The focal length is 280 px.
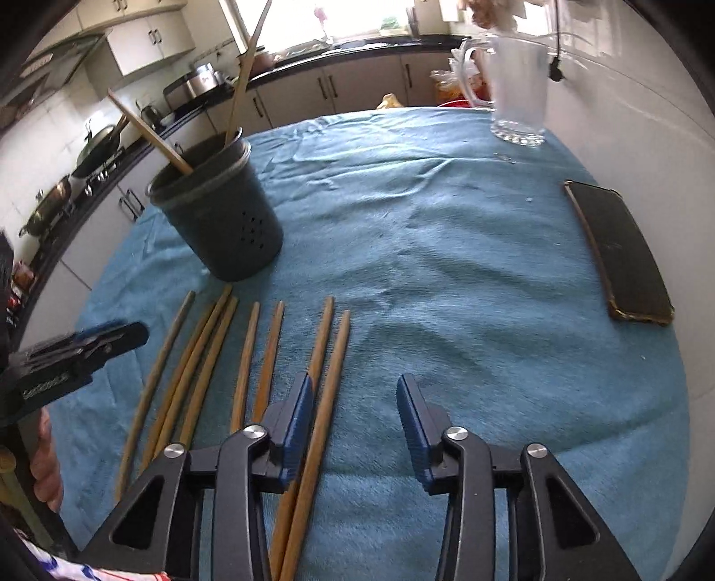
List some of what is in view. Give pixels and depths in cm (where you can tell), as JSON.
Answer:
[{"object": "dark phone", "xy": [621, 255]}, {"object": "dark utensil holder", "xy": [224, 224], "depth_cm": 16.8}, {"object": "glass mug", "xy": [519, 90]}]

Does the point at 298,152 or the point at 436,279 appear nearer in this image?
the point at 436,279

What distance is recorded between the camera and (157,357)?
0.185 metres

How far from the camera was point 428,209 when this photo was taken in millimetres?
210

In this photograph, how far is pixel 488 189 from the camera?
0.213m

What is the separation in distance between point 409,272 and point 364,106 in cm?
134.0

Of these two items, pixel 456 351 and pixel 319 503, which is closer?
pixel 319 503

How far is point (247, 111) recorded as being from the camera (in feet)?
3.707

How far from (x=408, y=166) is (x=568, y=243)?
0.566 ft

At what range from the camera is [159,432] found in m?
0.147

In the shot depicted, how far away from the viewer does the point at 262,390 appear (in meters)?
0.153

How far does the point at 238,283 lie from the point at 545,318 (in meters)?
0.226

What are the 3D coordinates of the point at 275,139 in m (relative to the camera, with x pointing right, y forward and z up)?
(-0.131, 0.391, 0.290)

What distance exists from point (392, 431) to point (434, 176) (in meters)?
0.226

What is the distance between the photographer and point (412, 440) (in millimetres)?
87

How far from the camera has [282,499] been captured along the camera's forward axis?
115 mm

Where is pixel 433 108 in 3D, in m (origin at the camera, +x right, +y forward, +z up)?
(0.135, 0.354, 0.335)
